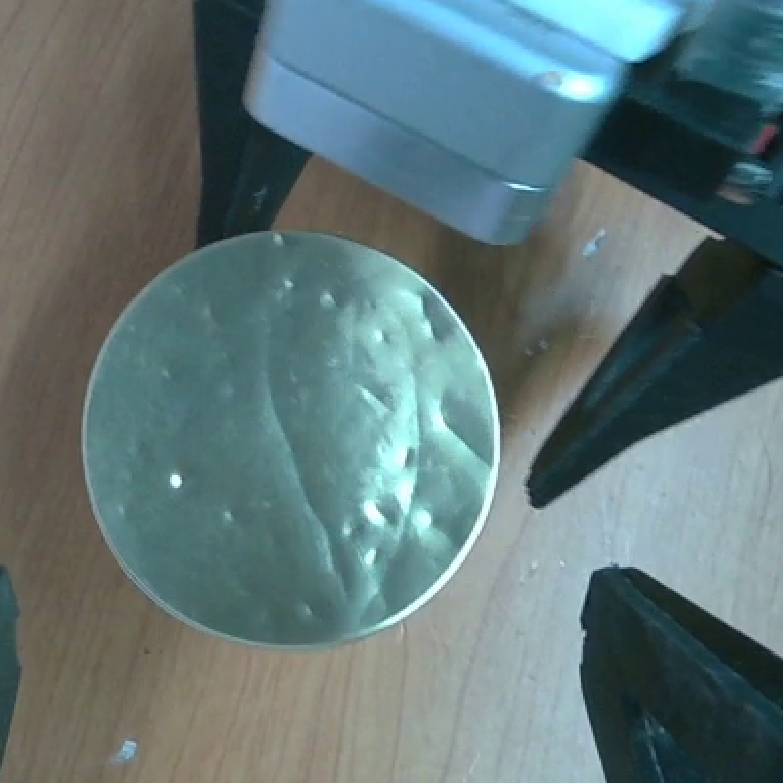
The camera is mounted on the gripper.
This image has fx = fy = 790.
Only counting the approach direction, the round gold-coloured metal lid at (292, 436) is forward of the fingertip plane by 6.1 centimeters.
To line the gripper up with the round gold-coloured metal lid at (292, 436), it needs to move 0.2 centimeters left.
